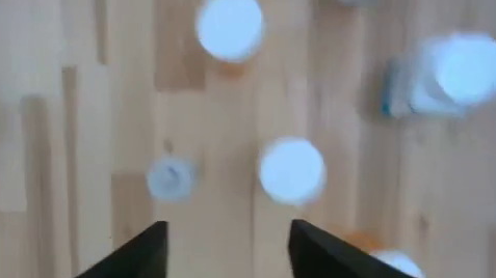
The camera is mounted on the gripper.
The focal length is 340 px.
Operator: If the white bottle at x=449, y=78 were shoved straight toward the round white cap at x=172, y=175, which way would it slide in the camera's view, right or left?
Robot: left
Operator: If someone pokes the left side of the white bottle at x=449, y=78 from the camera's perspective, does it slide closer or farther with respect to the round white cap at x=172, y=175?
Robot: farther
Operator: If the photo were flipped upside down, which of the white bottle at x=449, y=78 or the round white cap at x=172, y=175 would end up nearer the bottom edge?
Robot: the white bottle
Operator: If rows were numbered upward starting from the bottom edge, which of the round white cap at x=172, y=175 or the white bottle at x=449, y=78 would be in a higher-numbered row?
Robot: the white bottle
